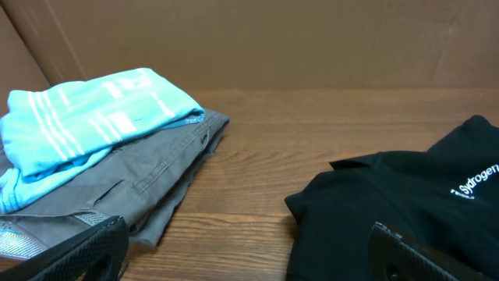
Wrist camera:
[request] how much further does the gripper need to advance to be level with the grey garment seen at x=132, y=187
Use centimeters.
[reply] 12.7 cm.
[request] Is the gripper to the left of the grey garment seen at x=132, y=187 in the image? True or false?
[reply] False.
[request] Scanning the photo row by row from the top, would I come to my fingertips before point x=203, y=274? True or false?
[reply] True.
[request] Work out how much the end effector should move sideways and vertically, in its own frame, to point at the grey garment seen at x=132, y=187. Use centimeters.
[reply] Left by 11.2 cm, down by 7.4 cm.
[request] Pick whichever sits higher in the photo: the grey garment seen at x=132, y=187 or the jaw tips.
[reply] The grey garment seen at x=132, y=187.
